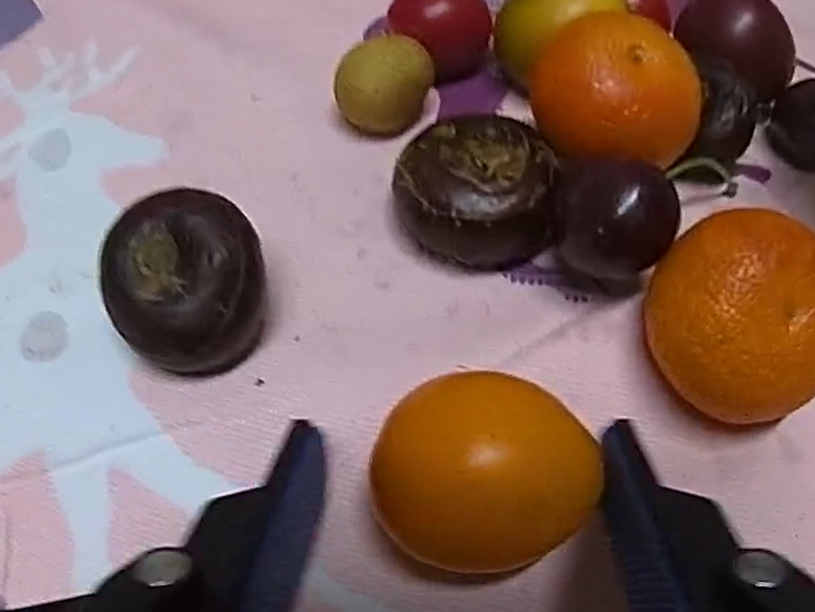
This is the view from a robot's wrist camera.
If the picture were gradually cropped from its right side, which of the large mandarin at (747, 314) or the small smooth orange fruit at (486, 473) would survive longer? the small smooth orange fruit
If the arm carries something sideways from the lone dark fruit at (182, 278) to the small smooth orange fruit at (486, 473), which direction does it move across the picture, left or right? right
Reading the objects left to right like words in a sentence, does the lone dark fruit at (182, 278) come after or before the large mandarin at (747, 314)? before
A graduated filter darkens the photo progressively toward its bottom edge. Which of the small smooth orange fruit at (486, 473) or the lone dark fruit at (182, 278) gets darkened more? the small smooth orange fruit
